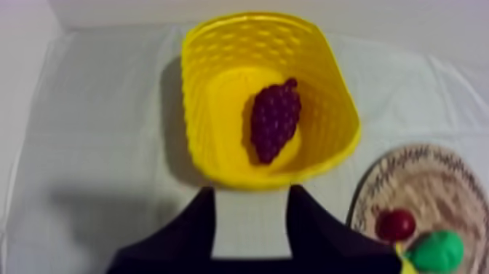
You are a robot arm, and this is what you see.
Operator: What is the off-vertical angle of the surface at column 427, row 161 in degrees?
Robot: ~82 degrees.
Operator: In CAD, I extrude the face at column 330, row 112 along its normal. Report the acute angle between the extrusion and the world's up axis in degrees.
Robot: ~79 degrees.
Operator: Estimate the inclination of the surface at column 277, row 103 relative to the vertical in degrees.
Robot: ~79 degrees.
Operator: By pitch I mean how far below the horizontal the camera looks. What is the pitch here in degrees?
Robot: ~66 degrees.
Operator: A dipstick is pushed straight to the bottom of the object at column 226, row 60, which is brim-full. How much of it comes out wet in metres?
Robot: ~0.11 metres.
